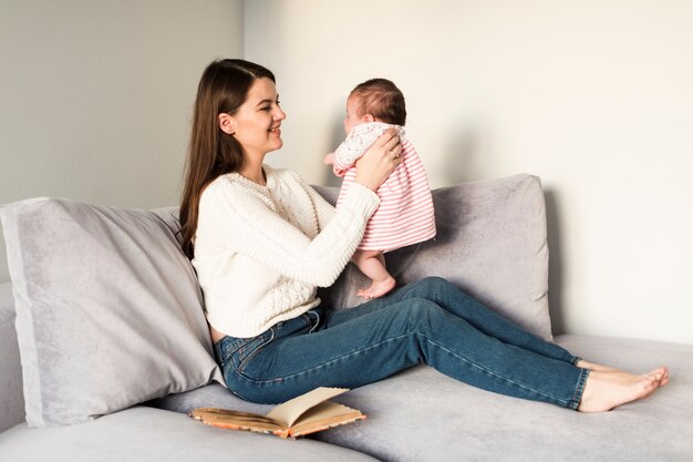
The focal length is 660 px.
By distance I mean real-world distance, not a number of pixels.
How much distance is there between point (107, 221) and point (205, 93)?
0.47m

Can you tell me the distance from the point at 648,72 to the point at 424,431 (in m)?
1.39

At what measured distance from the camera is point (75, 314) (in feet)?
4.53

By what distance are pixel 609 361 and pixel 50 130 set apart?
69.8 inches

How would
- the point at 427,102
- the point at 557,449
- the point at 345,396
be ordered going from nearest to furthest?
1. the point at 557,449
2. the point at 345,396
3. the point at 427,102

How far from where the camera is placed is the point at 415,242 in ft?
5.98

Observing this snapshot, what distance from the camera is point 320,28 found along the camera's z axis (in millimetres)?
2760

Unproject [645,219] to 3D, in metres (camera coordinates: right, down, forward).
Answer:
(0.95, -0.03, 2.09)

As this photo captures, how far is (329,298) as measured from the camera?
200 cm

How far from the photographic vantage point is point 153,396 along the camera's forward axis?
148 centimetres

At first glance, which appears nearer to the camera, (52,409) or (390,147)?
(52,409)

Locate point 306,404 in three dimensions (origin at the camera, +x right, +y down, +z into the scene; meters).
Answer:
(-0.08, 0.33, 1.27)

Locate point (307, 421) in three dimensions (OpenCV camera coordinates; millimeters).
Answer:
(-75, 366, 1269)

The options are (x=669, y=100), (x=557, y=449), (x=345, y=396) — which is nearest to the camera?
(x=557, y=449)

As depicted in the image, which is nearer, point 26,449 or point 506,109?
point 26,449

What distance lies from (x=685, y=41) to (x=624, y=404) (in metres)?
1.17

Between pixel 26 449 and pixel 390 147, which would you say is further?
pixel 390 147

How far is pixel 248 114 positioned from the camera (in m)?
1.79

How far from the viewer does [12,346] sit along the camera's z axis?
150 centimetres

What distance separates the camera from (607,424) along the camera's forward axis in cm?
132

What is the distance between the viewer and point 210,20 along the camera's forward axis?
2.76m

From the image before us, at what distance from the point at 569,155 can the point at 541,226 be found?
14.8 inches

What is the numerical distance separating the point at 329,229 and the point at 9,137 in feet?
3.34
